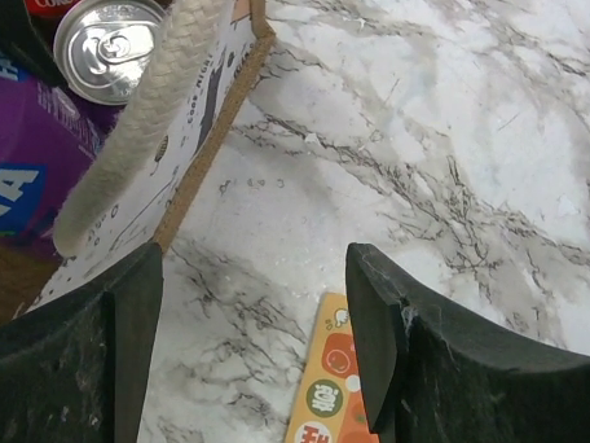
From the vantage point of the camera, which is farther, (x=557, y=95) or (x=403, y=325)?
(x=557, y=95)

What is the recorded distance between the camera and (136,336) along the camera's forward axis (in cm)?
11.8

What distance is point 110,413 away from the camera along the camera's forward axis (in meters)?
0.099

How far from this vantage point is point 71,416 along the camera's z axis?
80 mm

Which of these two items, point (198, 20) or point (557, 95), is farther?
point (557, 95)

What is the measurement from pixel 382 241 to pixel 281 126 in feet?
0.330

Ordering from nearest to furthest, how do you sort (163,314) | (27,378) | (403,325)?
(27,378) < (403,325) < (163,314)

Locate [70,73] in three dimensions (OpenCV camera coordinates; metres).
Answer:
(-0.098, -0.065, 0.215)

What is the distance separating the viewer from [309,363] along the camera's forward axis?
31.6 cm

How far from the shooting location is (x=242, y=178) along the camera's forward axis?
1.087 feet

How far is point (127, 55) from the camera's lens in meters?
0.217

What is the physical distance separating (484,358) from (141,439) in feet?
0.959

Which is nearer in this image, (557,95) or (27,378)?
(27,378)

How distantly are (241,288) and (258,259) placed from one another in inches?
0.81

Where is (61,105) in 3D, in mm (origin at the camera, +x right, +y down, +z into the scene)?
(-82, -41, 174)

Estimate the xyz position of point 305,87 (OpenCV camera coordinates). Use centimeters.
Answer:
(0.7, -9.1, 34.1)

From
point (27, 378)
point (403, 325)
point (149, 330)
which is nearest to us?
point (27, 378)

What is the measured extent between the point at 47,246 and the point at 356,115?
21.4 cm

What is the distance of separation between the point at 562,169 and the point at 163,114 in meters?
0.322

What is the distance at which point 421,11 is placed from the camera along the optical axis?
0.353m

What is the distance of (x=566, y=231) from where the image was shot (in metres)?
0.346

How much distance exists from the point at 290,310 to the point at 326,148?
108 millimetres

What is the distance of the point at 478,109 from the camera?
34.9 centimetres
